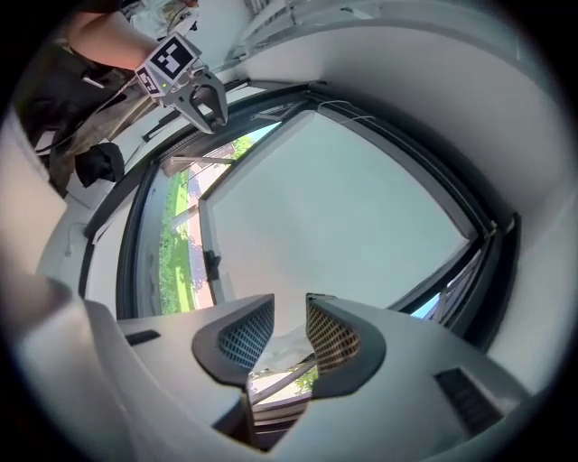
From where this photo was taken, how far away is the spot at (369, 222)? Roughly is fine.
33cm.
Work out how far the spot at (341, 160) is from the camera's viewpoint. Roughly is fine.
41cm.
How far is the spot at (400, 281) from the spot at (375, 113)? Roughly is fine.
45cm.
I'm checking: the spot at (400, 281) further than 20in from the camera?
No.
